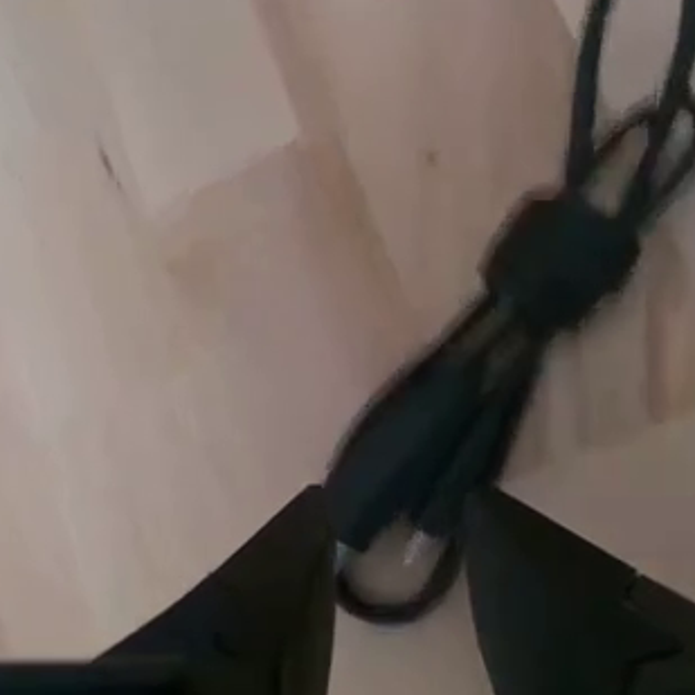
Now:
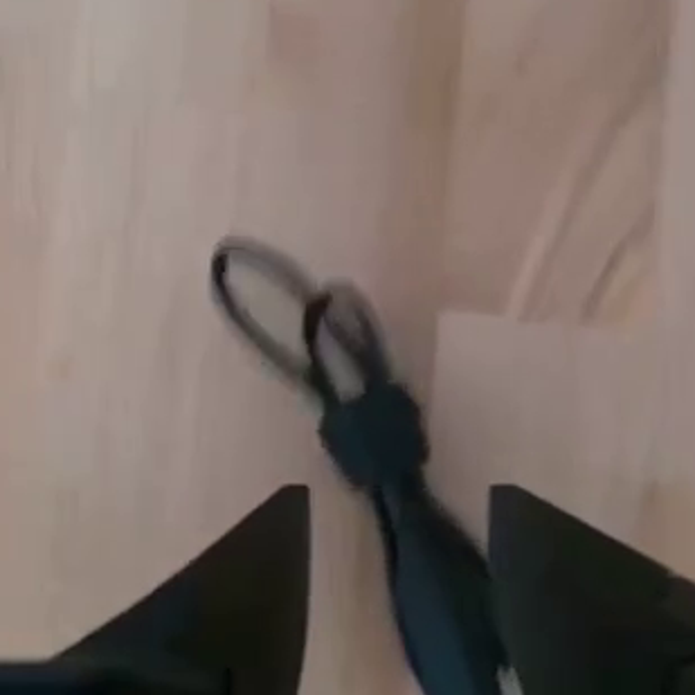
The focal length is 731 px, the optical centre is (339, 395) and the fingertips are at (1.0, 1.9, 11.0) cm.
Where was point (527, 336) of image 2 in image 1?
[594, 468]
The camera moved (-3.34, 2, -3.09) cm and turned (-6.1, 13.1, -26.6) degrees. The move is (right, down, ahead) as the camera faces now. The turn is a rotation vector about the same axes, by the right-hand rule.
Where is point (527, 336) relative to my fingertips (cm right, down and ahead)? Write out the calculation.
In image 1: (594, 468)
Lens distortion: small
Without the rotation = (594, 468) rotated by (6.1, -13.1, 26.6) degrees = (383, 454)
Shift in x = 383 − 527 = -144 px
Pixels from centre = 383 − 339 = 44 px
Depth = (focal length × move right − pixels from centre × move ahead) / shift = (731 × (-3.34) − 44 × (-3.09)) / (-144) = (-2441.54 − (-135.96)) / (-144) = -2305.58 / (-144) = 16.0 cm
Right of the camera = (x − centre x) × depth / focal length = (527 − 339) × 16.0 / 731 = 4.1 cm
Down from the camera = (y − centre y) × depth / focal length = (336 − 395) × 16.0 / 731 = -1.3 cm
Offset = (right, down, depth) − fingertips = (4.1, -1.3, 16.0) − (1.0, 1.9, 11.0) = (3.1, -3.2, 5.0) cm
Would the fingertips close on that exact spot? no
